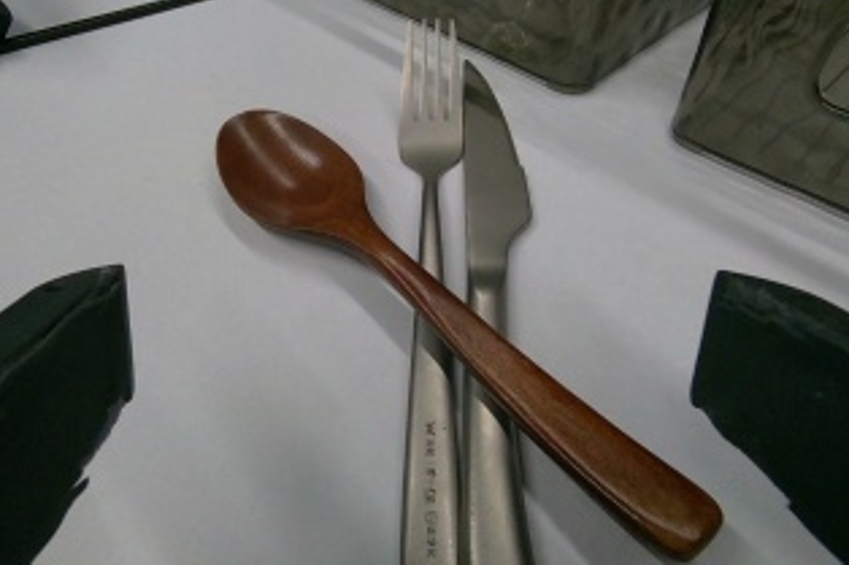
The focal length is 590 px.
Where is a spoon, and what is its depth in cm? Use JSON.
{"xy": [290, 174], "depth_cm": 18.7}
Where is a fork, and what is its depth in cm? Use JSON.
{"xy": [433, 90], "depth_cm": 23.5}
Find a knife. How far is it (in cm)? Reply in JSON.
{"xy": [496, 195], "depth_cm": 19.0}
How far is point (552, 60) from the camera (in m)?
0.22
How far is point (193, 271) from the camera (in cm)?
18.8
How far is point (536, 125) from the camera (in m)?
0.22
